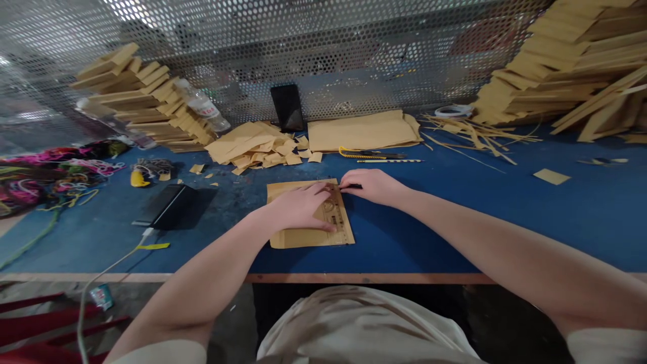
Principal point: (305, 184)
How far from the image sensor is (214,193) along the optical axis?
1.368 ft

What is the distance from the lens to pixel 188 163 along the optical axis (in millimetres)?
522

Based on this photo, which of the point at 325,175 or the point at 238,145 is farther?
the point at 238,145

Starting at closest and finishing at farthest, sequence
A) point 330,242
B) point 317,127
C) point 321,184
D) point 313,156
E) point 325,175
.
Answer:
point 330,242
point 321,184
point 325,175
point 313,156
point 317,127

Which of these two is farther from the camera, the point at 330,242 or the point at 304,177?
the point at 304,177

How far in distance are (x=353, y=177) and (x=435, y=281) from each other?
0.242 metres

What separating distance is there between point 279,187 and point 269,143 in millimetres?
196

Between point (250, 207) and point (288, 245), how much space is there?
5.70 inches

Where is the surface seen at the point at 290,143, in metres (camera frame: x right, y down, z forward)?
(-0.045, -0.161, 0.479)

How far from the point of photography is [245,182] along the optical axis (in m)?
0.426

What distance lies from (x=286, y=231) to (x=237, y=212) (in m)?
0.133

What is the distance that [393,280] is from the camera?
0.806ft

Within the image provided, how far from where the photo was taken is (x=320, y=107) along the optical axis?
625 mm

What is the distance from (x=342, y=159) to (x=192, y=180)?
1.422 ft

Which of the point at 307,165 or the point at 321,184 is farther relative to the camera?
the point at 307,165

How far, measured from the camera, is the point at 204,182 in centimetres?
44.9

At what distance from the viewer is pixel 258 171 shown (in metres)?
0.446

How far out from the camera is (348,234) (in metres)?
0.294

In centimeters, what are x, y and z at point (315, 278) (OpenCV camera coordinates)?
(1.7, 20.3, 26.1)

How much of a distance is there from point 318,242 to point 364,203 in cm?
13.2

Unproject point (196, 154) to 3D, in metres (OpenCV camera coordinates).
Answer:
(-0.375, -0.132, 0.554)

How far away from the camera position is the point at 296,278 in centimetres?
26.3

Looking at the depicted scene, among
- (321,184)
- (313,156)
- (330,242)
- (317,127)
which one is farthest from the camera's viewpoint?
(317,127)
